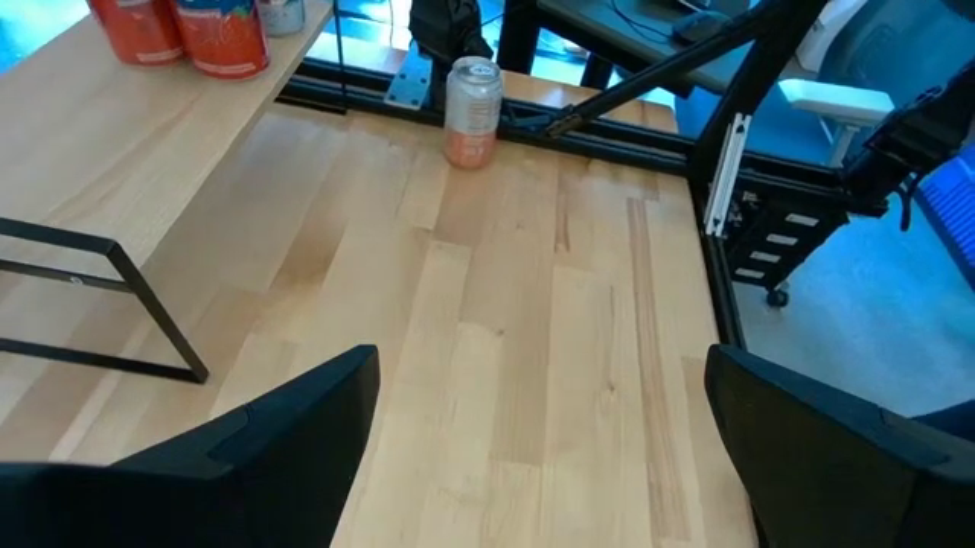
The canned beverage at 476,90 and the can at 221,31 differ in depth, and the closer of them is the can.
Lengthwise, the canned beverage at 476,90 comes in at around 13 centimeters.
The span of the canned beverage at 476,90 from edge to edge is 6 centimeters.
